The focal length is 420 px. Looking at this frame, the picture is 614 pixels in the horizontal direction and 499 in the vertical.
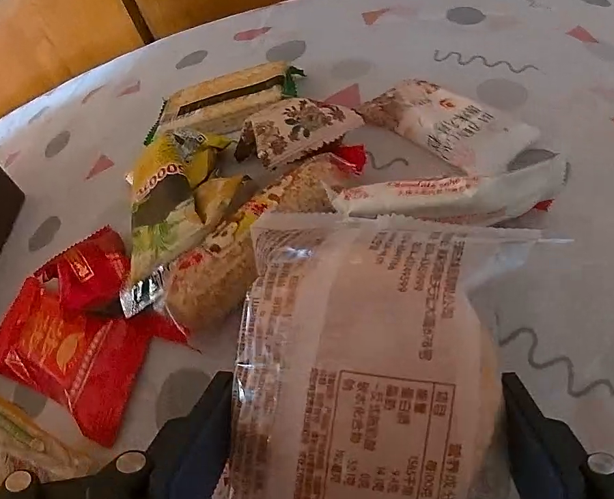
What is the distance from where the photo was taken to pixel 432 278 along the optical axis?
0.287 ft

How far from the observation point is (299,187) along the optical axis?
173 millimetres

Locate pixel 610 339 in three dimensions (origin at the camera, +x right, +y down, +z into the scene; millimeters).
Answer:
(109, 33, 120)

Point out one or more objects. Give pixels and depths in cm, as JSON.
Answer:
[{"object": "white printed bread packet", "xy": [375, 335], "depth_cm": 8.6}]

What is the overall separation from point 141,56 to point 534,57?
37.7cm

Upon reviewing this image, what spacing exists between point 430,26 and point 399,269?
263 mm

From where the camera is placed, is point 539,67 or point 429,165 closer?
point 429,165

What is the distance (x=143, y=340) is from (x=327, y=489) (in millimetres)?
123

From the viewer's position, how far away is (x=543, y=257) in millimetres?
148

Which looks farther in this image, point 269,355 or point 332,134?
point 332,134

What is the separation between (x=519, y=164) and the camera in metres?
0.180

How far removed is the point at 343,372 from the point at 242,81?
0.225 m

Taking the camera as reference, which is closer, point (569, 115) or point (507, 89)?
point (569, 115)

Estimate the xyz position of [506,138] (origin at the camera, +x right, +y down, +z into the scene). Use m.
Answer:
(0.095, -0.055, 0.182)

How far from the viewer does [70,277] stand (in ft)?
0.581

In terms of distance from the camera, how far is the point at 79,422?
152 millimetres

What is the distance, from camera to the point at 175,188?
191 mm

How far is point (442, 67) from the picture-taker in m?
0.241
